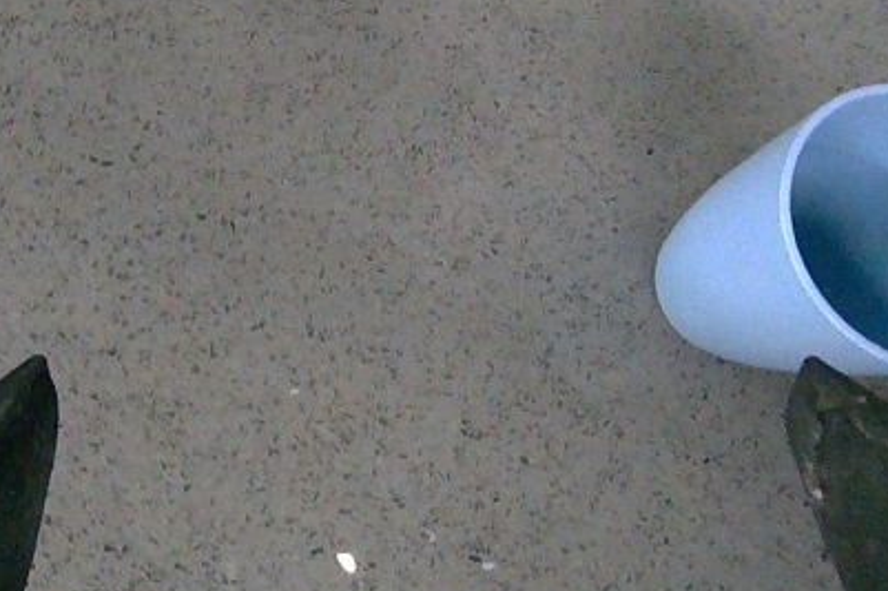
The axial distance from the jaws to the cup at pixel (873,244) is 164 mm.
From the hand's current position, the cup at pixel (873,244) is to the right.
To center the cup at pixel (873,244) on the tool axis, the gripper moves 168 mm to the right and 86 mm down.
